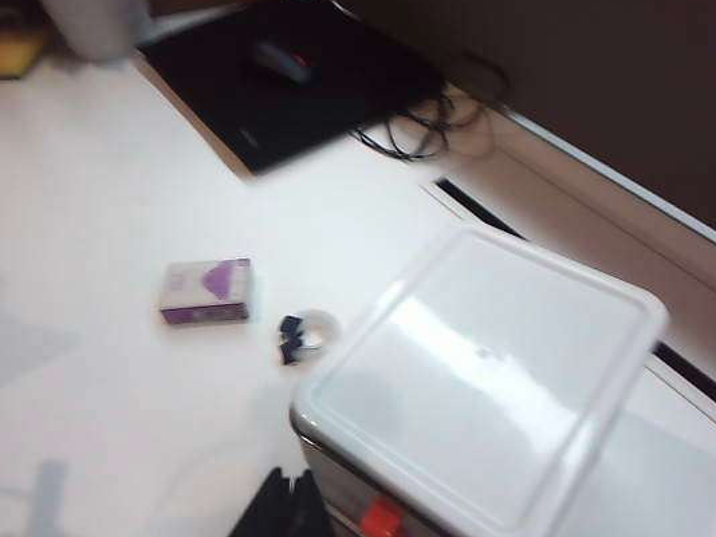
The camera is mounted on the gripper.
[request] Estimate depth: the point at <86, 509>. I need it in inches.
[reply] around 17.5 inches
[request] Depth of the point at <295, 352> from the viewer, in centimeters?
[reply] around 51.4 centimeters
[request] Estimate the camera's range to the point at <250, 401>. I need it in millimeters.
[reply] around 500 millimeters
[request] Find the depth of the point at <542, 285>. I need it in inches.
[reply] around 14.2 inches
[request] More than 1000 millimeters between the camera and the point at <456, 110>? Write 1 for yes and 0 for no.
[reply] 0
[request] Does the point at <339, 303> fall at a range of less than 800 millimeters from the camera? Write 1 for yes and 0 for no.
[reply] 1
